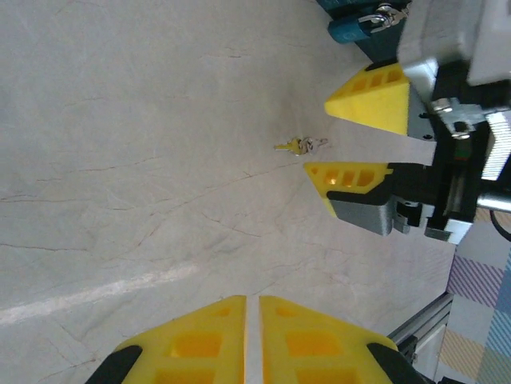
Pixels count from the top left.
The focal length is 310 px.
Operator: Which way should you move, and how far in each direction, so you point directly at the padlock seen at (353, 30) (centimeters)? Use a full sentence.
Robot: To line the gripper up with the padlock seen at (353, 30), it should move 7.8cm to the right and 8.0cm up.
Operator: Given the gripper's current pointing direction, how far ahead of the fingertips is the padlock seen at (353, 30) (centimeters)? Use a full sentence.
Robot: Only counting the approach direction, the padlock seen at (353, 30) is forward of the fingertip plane by 19.9cm.
